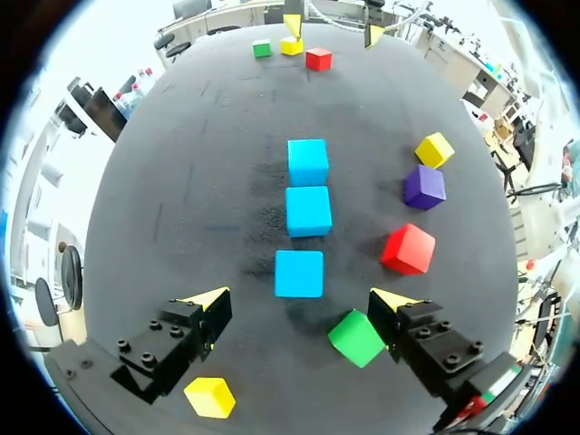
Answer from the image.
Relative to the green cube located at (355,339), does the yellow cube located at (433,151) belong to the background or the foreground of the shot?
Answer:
the background
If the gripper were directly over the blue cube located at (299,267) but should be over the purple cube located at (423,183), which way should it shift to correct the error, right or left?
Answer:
right
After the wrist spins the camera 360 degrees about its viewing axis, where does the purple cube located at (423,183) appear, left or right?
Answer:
right
